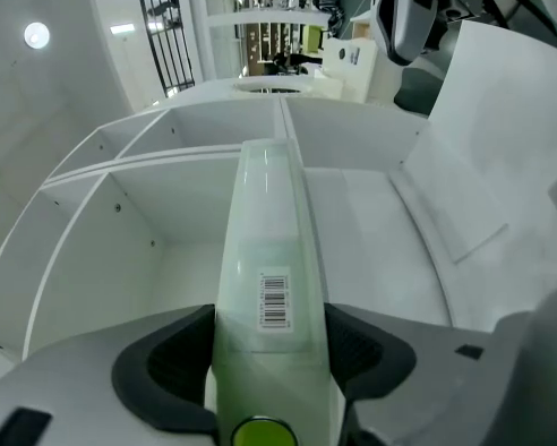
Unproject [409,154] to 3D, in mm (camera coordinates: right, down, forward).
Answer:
(502, -259, 544)

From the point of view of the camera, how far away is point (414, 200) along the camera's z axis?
504mm

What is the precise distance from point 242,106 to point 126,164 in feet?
1.058

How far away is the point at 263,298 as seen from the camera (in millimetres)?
88

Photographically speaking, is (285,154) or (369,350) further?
(285,154)

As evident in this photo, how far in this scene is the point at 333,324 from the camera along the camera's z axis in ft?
0.249

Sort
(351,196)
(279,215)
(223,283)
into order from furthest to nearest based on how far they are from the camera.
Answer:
1. (351,196)
2. (279,215)
3. (223,283)

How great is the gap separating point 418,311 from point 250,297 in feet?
1.492

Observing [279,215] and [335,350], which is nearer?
[335,350]

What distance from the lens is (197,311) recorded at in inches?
3.01

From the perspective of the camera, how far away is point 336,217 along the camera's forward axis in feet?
1.551

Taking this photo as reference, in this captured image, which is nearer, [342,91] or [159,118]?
[159,118]

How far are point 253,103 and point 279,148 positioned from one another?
350mm

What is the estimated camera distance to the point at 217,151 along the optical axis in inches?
9.03

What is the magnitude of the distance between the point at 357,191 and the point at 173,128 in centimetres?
59.7

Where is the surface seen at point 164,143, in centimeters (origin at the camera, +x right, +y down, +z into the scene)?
(-29.0, -20.6, 36.2)

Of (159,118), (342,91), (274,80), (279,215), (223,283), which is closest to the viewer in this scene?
(223,283)

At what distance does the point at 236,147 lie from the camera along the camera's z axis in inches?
9.16

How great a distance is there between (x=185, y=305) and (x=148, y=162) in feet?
0.923

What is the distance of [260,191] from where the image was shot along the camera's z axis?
12.5cm

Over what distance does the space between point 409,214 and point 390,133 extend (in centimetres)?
27.8

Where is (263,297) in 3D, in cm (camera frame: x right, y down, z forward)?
(-0.8, 4.1, 8.9)

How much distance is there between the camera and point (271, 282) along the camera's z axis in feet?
0.309
